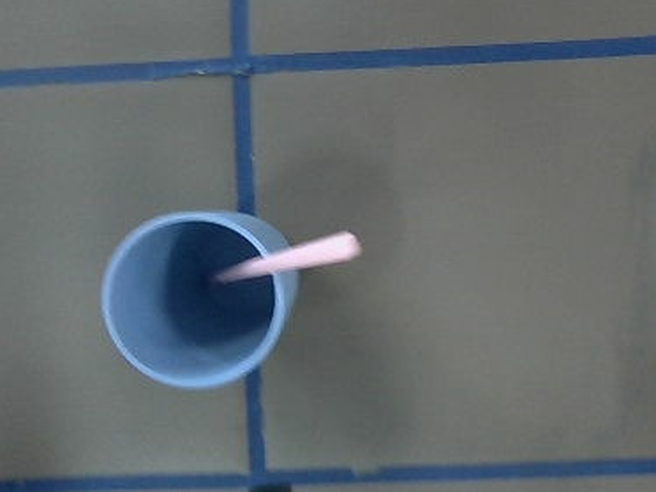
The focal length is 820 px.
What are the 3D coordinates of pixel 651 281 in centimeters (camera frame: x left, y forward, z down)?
(-18.4, 45.1, 2.0)

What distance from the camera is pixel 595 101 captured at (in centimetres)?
44.0

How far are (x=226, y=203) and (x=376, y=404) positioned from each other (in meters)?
0.146

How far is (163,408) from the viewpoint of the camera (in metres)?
0.503

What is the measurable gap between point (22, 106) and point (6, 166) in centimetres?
3.6

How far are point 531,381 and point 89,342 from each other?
26.0cm

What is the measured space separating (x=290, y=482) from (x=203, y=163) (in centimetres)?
19.5

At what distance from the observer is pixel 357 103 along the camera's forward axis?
0.458m

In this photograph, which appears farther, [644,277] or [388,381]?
[388,381]

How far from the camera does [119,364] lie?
50.2cm

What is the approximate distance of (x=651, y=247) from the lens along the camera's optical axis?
449 millimetres

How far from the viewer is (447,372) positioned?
47.6 centimetres

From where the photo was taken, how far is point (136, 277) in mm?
423

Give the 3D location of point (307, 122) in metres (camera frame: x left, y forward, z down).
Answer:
(0.011, 0.463, -0.069)

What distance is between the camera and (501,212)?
0.457m

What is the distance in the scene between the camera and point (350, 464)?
493mm

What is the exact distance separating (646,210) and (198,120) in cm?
25.8

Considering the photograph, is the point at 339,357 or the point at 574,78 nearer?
the point at 574,78

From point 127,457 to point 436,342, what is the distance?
19.7cm

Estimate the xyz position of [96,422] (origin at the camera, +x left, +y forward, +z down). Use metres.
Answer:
(0.136, 0.510, 0.104)
